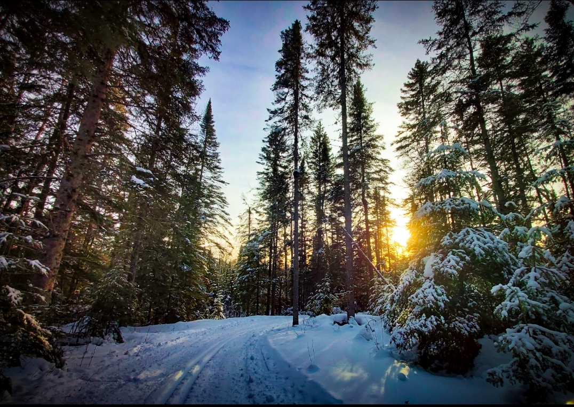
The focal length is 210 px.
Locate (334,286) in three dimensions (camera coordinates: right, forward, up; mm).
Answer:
(4860, 20922, -8389)

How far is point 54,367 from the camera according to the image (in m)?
4.13

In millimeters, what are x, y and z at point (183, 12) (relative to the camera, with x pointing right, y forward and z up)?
(-2850, 5676, 5281)

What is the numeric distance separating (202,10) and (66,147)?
225 inches

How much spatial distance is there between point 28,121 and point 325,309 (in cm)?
1860

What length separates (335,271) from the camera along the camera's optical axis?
22.0 metres

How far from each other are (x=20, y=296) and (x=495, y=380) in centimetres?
818

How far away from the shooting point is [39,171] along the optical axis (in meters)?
6.85

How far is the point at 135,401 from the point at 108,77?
806cm

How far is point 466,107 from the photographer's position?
391 inches

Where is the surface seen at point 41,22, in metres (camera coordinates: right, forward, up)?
(-5.19, 4.36, 3.83)

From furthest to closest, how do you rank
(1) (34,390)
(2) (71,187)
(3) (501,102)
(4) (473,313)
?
(3) (501,102) > (2) (71,187) > (4) (473,313) > (1) (34,390)

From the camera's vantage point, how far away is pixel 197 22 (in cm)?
607

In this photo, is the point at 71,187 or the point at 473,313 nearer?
the point at 473,313

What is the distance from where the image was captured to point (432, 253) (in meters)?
5.22

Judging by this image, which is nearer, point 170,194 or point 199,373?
point 199,373

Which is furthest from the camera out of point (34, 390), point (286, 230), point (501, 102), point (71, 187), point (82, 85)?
point (286, 230)

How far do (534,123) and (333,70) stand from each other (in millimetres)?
10816

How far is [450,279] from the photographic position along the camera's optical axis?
4.68 metres

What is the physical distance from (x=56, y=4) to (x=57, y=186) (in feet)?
17.9

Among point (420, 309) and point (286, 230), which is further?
point (286, 230)

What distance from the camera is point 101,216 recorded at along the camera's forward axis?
6.48m

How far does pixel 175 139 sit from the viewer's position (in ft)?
25.0
